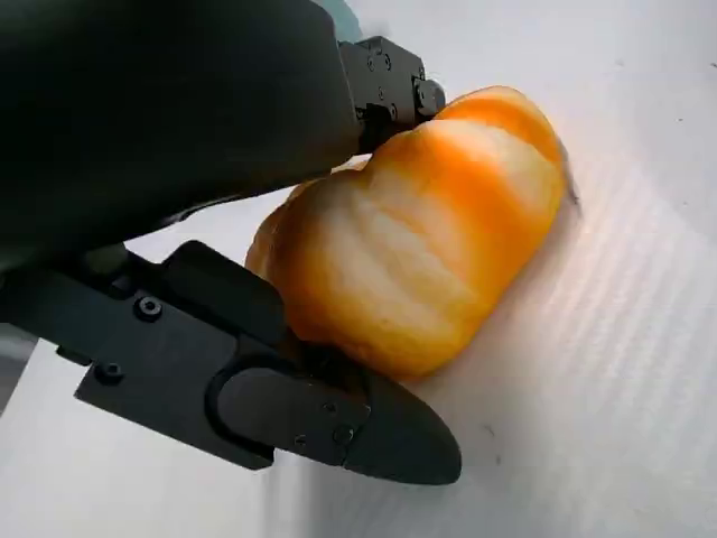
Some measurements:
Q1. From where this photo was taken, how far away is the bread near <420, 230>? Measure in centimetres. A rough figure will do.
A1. 10 centimeters

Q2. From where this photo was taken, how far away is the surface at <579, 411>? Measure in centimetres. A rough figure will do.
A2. 10 centimeters

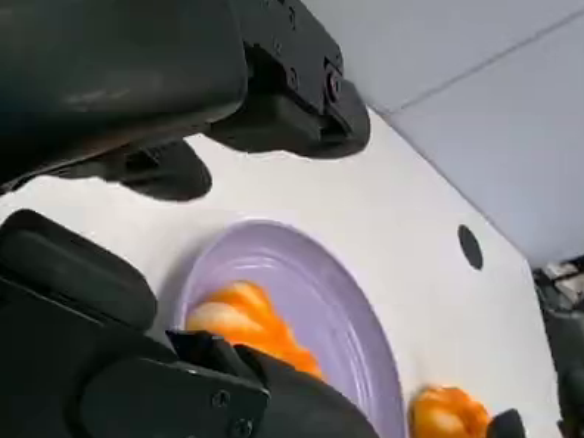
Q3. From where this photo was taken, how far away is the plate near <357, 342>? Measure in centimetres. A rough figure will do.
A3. 41 centimeters

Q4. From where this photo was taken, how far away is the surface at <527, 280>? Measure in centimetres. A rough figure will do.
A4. 78 centimeters

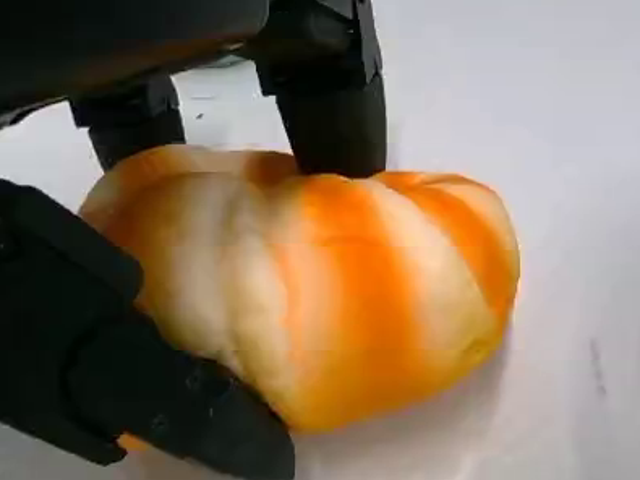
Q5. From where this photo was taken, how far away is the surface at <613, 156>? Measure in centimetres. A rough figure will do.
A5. 20 centimeters

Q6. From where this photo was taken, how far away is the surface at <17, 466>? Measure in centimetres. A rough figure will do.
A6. 15 centimeters

